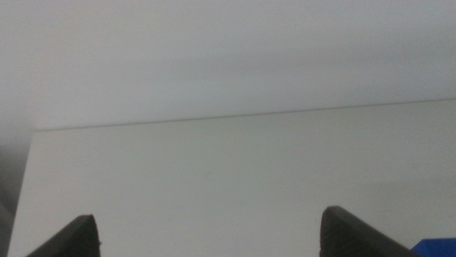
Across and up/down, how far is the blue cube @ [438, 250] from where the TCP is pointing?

Right: 9.3 in, down: 6.2 in

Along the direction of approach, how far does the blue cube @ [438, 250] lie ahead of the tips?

Approx. 8.1 in

